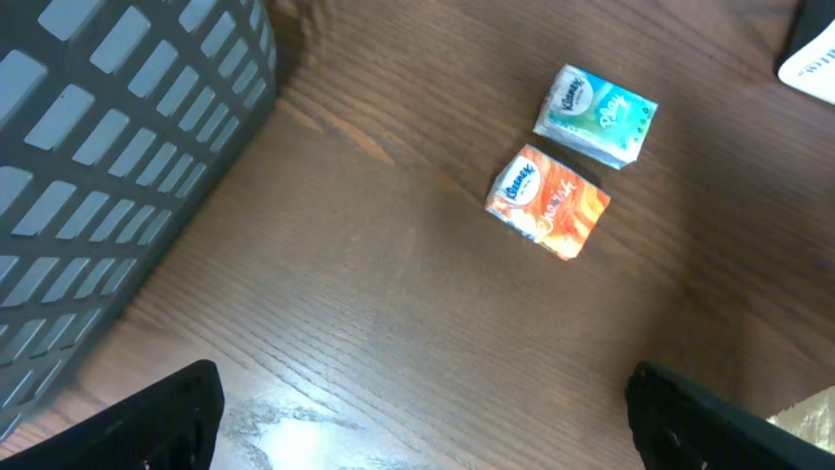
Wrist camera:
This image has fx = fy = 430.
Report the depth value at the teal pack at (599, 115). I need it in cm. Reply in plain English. It's about 30.6 centimetres away.
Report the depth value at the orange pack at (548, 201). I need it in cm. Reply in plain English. It's about 29.8 centimetres away.
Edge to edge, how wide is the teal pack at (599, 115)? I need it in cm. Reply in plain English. It measures about 5.3 centimetres.
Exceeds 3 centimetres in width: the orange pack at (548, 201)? Yes.
